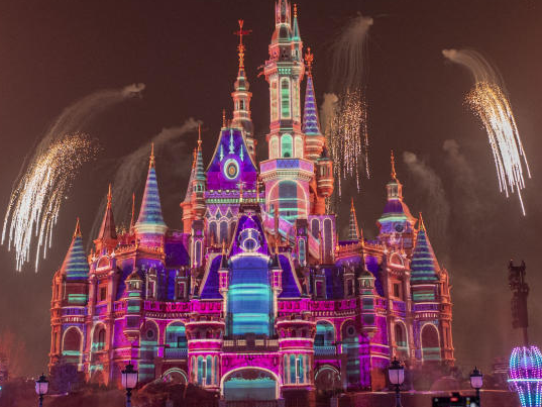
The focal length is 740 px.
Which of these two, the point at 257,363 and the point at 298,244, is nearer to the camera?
the point at 257,363

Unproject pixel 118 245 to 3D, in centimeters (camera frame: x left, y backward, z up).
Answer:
(1645, -7962, -462)

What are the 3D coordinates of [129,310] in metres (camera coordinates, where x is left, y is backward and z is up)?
(13.85, -72.31, -10.53)

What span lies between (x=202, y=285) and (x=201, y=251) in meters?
7.97

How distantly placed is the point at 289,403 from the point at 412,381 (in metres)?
13.2

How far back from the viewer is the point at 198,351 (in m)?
65.9

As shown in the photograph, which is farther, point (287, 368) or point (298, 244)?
point (298, 244)

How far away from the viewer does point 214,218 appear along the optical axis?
79290 millimetres

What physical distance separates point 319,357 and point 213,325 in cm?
1270

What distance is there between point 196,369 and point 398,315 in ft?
77.5

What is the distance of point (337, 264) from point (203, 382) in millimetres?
20901

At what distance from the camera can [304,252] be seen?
7844 cm

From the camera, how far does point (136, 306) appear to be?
238 ft

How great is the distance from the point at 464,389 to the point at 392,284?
1730 cm

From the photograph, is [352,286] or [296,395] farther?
[352,286]

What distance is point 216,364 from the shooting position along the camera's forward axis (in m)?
66.0

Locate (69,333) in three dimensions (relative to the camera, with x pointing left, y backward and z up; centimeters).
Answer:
(2119, -7741, -1371)

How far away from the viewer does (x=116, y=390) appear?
6066 cm

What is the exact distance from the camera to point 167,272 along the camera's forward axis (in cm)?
7820

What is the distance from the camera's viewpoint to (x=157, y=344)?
239 feet

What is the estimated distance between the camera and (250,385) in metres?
66.2
